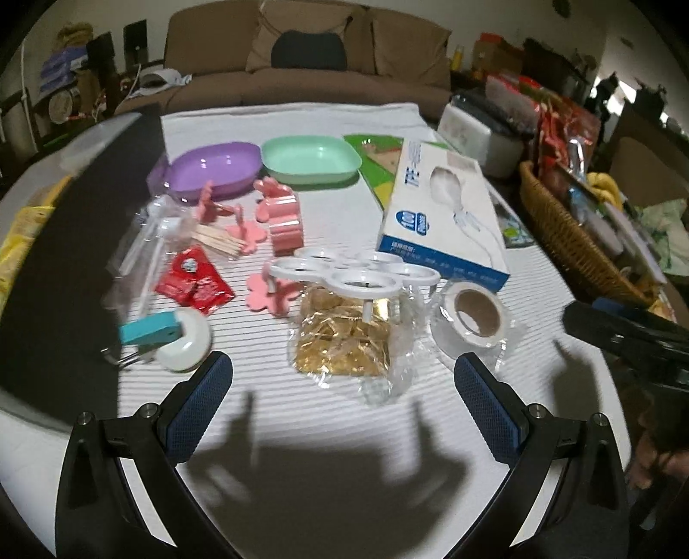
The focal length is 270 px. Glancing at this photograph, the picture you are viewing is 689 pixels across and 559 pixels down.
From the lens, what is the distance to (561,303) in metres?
0.236

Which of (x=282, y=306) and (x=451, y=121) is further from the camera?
(x=451, y=121)

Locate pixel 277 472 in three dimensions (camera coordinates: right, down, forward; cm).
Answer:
(-3.8, 11.6, 12.3)

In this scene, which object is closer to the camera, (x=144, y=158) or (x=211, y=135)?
(x=144, y=158)

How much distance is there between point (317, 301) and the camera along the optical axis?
0.183 meters

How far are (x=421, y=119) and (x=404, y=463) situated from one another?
635 millimetres

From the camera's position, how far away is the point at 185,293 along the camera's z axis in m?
0.184

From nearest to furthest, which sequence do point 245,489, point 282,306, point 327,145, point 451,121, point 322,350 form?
point 245,489 < point 322,350 < point 282,306 < point 327,145 < point 451,121

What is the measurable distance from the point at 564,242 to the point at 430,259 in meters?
0.216

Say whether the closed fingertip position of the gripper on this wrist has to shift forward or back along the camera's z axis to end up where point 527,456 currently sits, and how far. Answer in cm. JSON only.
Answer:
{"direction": "back", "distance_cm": 8.5}

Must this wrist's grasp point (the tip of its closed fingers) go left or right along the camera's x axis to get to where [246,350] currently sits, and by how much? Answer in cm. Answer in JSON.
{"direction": "left", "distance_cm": 6.6}

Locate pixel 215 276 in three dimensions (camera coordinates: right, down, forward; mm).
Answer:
(-103, -1, 199)

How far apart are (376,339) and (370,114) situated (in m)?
0.535

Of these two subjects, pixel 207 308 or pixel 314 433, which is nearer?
pixel 314 433

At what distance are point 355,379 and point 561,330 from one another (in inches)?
9.28

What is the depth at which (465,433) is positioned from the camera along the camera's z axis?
0.148m

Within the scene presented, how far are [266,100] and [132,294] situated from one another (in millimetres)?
974

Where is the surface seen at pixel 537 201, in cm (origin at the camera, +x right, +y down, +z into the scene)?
(27.2, -10.6, 28.6)

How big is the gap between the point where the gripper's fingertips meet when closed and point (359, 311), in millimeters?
51

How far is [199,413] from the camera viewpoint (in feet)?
0.243

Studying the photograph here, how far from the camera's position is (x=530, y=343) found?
0.200m

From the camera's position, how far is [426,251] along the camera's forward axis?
0.726 ft

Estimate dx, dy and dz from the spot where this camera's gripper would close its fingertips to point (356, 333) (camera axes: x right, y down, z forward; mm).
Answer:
(10, 3, 46)

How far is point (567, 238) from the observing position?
24.5cm

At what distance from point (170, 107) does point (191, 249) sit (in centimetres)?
96.3

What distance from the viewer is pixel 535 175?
13.93 inches

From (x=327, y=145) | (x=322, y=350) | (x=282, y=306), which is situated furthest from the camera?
(x=327, y=145)
